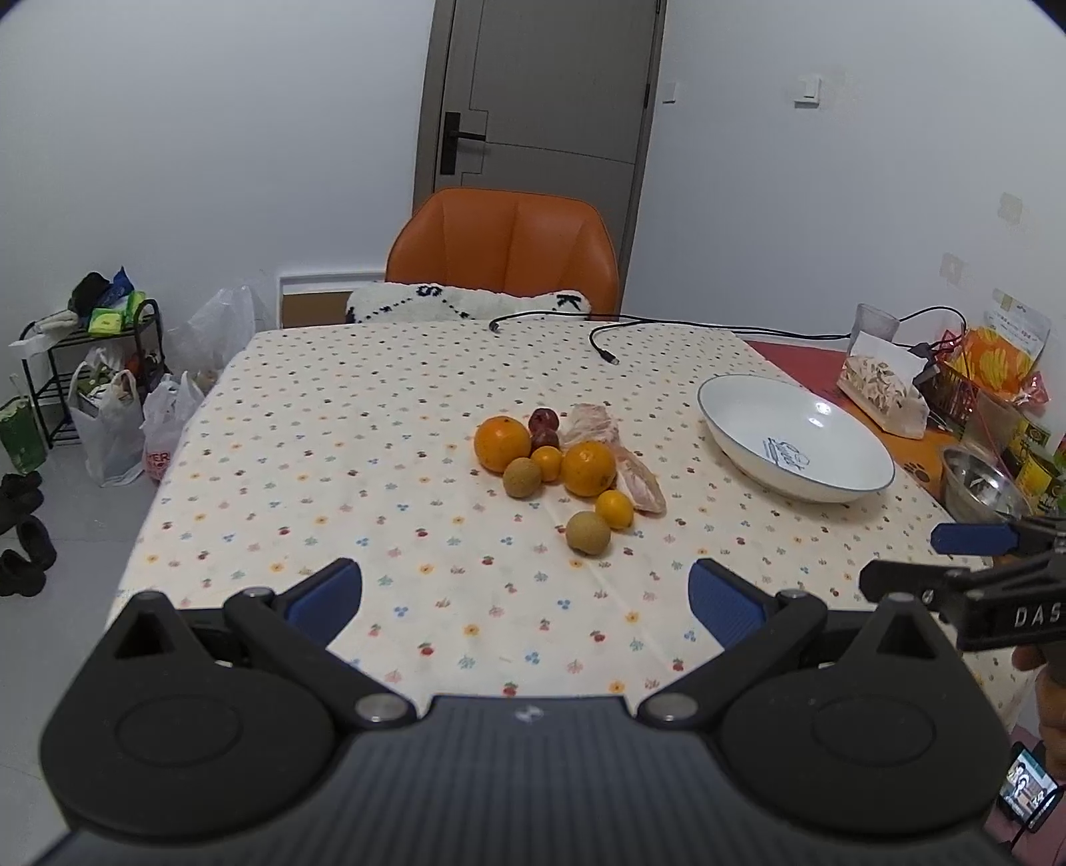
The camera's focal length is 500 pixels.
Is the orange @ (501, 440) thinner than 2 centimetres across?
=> no
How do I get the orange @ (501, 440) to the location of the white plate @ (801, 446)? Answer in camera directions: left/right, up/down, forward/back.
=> 29.4 centimetres to the right, 0.5 centimetres down, 9.5 centimetres forward
